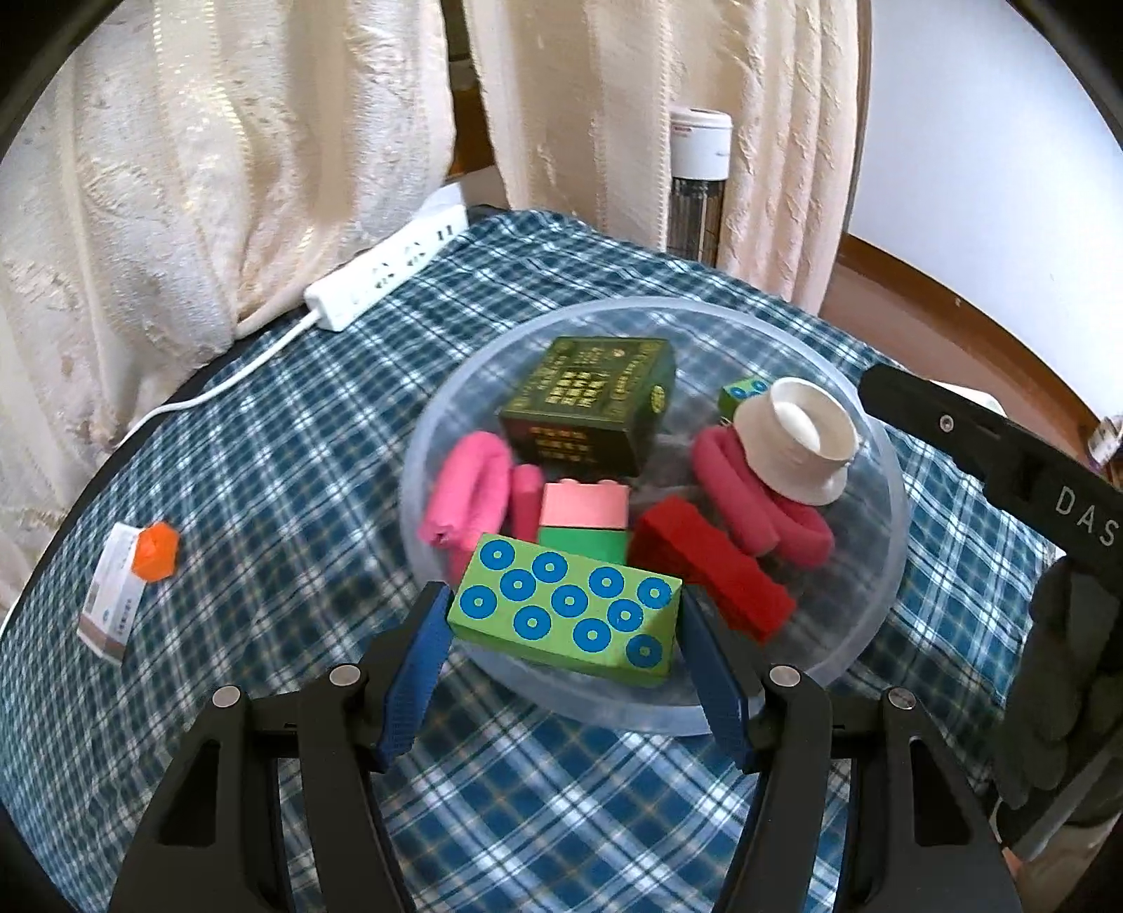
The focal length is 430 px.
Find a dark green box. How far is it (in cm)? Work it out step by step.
Position in the image: (590, 404)
Edge pixels: (501, 407), (664, 411)
Apparent size = √((664 - 501)² + (411 - 407)²) = 163 px
Actual size ≈ 7.5 cm
Depth = focal length × actual size / apparent size = 430 × 7.5 / 163 = 19.8 cm
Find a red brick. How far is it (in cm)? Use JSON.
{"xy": [709, 566], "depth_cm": 14.1}
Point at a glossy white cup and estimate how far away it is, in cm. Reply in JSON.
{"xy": [797, 439], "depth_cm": 15.9}
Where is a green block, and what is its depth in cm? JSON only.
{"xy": [567, 619], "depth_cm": 10.9}
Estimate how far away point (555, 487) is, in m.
0.17
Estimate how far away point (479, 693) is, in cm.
15.3
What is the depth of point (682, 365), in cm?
25.2
